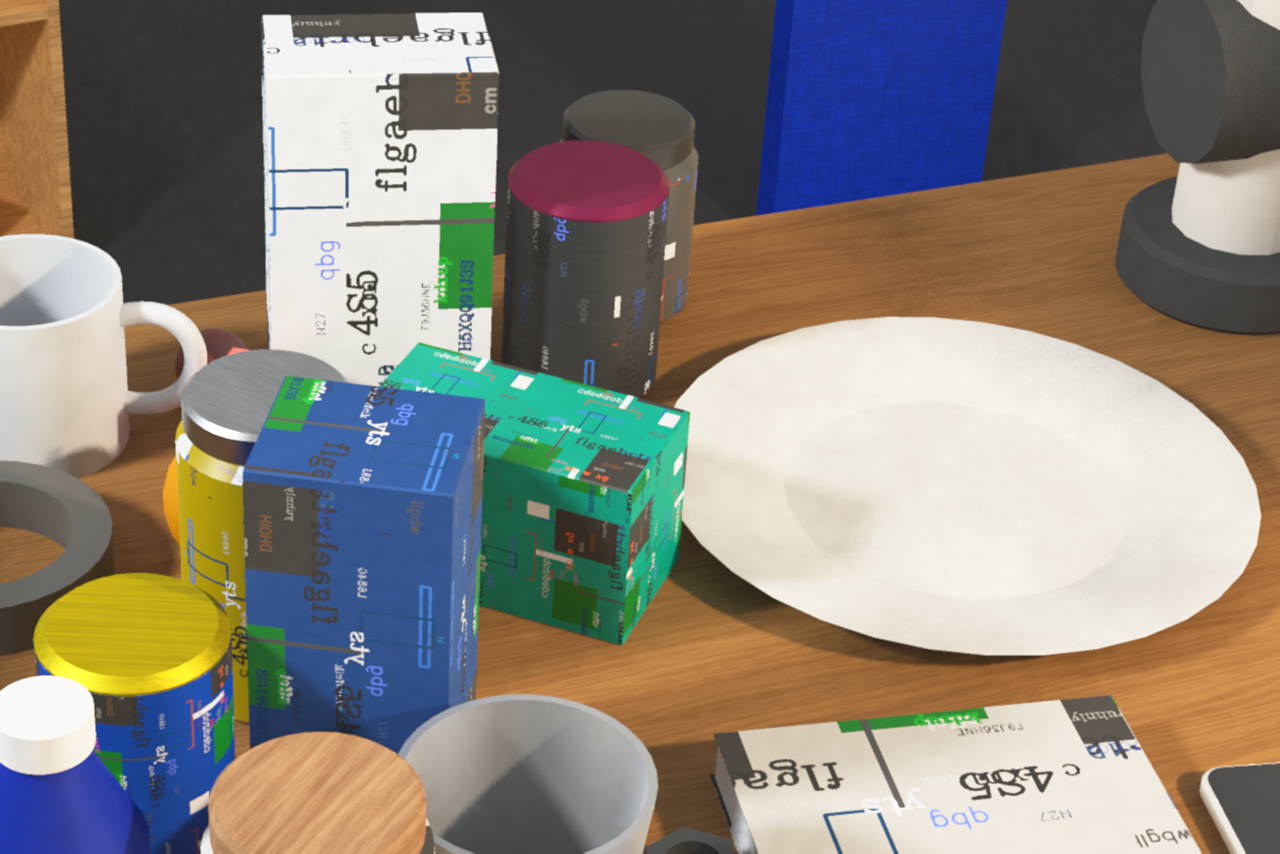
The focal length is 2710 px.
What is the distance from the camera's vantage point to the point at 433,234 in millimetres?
1195

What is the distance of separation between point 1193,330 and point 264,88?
49.0cm

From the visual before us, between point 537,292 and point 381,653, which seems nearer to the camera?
point 381,653

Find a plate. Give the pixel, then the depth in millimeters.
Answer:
[964, 486], 1230 millimeters

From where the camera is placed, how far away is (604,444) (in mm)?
1109

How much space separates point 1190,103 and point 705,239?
0.259 metres

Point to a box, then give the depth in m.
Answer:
[362,560], 0.909 m

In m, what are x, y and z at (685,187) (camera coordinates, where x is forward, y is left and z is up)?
(1.302, -0.022, 0.115)

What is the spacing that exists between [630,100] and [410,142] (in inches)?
7.13

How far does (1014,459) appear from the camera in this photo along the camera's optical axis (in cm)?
125.2

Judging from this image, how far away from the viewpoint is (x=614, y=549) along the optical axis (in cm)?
109.9

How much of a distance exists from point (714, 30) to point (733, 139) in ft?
0.965

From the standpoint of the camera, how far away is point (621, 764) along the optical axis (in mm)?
919

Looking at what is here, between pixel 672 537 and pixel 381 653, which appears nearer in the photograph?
pixel 381 653

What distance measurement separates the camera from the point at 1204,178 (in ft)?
4.449

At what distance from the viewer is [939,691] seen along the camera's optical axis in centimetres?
111.0

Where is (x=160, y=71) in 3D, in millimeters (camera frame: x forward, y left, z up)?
(3174, 561, 416)

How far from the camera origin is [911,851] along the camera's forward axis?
996 millimetres
